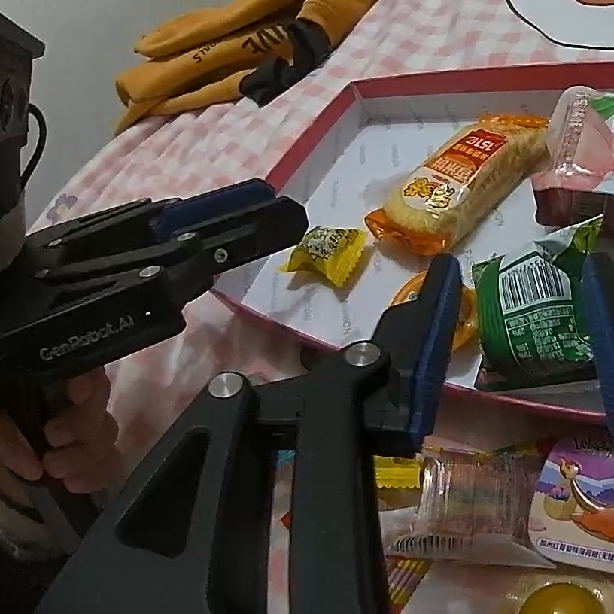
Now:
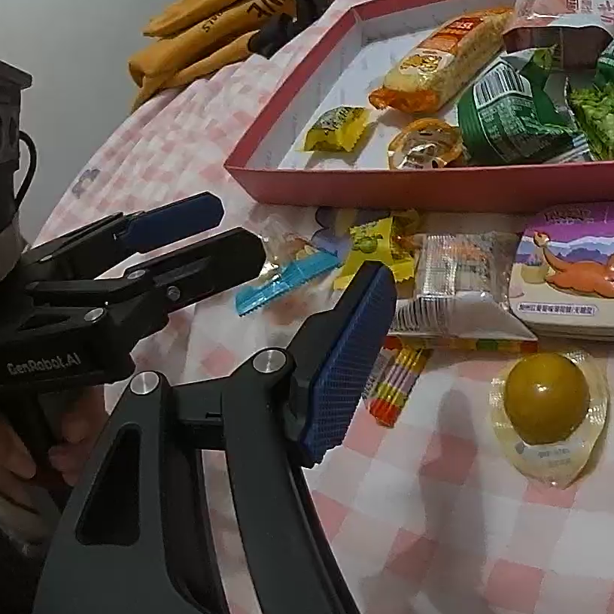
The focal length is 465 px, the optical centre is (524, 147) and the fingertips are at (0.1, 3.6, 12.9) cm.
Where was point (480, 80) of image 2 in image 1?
[507, 268]
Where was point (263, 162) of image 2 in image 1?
[238, 284]
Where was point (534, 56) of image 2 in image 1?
[575, 237]
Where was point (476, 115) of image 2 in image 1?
[501, 319]
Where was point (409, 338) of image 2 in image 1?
[415, 557]
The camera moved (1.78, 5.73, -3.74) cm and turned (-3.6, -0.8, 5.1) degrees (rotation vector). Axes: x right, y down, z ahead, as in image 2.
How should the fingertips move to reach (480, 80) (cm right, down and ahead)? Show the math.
Same point in image 1: (507, 268)
Lens distortion: small
Without the rotation = (507, 268) rotated by (3.6, 0.8, -5.1) degrees = (523, 238)
Parallax in y = 238 - 80 = 158 px
Pixels from centre = 238 - 147 = 91 px
Depth = (focal length · move down - pixels from centre · move ahead) / parallax = (465 · 5.73 - 91 · (-3.74)) / 158 = (2664.45 - (-340.34)) / 158 = 3004.79 / 158 = 19.0 cm
Right of the camera = (x - centre x) · depth / focal length = (480 - 524) · 19.0 / 465 = -1.8 cm
Down from the camera = (y - centre y) · depth / focal length = (80 - 147) · 19.0 / 465 = -2.7 cm
From the fingertips = (right, down, depth) - fingertips = (-1.8, -2.7, 19.0) - (0.1, 3.6, 12.9) = (-1.9, -6.3, 6.1) cm
Between the fingers? no
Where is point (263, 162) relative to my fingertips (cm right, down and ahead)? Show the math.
Same point in image 1: (238, 284)
Lens distortion: too large to triangulate
Estimated depth ≈ 25.9 cm
Right of the camera ≈ -16.4 cm
Down from the camera ≈ 0.9 cm
From the fingertips = (right, down, depth) - fingertips = (-16.4, 0.9, 25.9) - (0.1, 3.6, 12.9) = (-16.5, -2.7, 13.0) cm
Between the fingers? no
